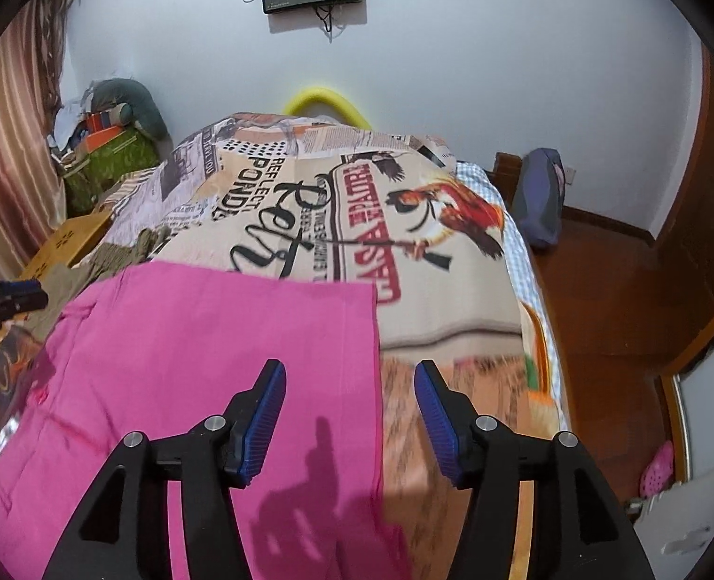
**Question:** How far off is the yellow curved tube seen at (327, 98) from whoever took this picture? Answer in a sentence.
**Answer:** The yellow curved tube seen at (327, 98) has a depth from the camera of 106.9 centimetres.

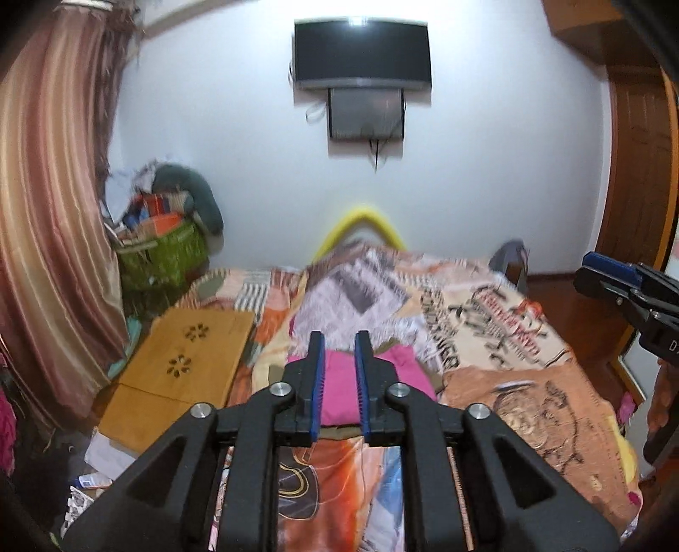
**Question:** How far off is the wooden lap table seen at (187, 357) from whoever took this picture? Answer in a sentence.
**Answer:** The wooden lap table seen at (187, 357) has a depth from the camera of 58.2 centimetres.

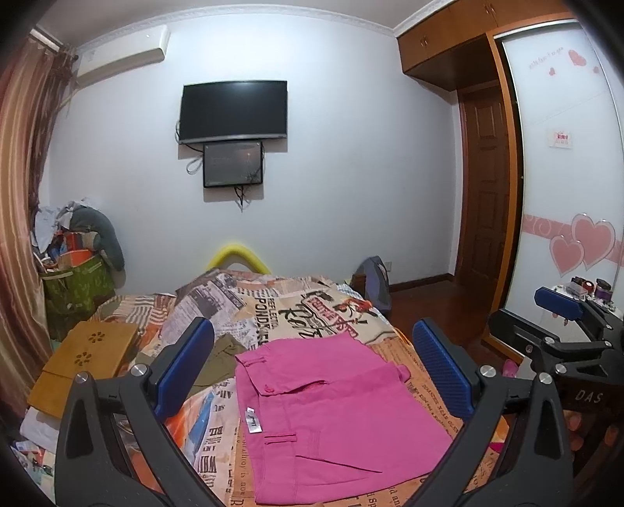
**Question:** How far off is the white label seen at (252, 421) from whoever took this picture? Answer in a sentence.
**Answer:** The white label seen at (252, 421) has a depth from the camera of 29.8 centimetres.

